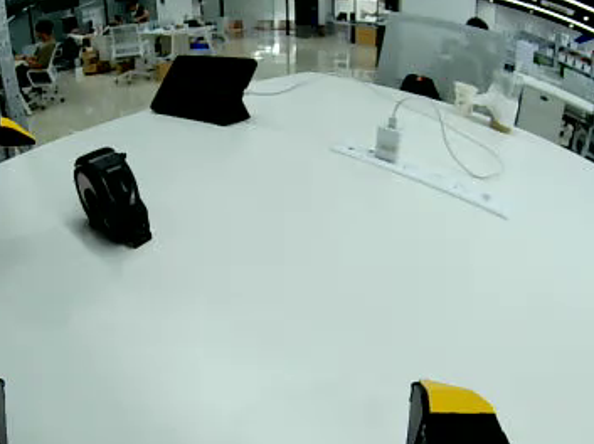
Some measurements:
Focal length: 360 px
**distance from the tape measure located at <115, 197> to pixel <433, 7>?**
532.5 centimeters

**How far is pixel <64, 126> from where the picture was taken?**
263.6 centimeters

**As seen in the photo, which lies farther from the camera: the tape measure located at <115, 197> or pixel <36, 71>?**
pixel <36, 71>

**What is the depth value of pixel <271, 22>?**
491.5 centimeters

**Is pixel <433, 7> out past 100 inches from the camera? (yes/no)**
yes

